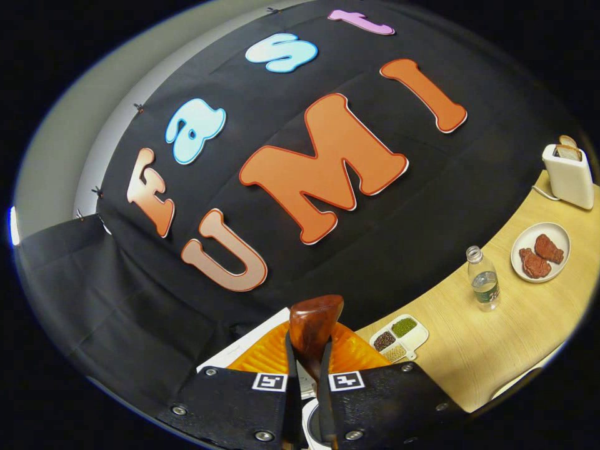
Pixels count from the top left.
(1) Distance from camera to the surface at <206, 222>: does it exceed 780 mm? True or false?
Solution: False.
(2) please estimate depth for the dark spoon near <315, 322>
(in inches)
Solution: 3.6 in, roughly.
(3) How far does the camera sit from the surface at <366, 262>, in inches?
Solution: I'd say 21.3 in.
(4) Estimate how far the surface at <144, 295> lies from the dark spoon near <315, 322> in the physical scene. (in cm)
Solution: Around 87.3 cm.
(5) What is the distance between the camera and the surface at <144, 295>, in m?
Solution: I'd estimate 0.594 m.
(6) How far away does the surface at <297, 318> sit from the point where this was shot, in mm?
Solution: Around 93 mm.
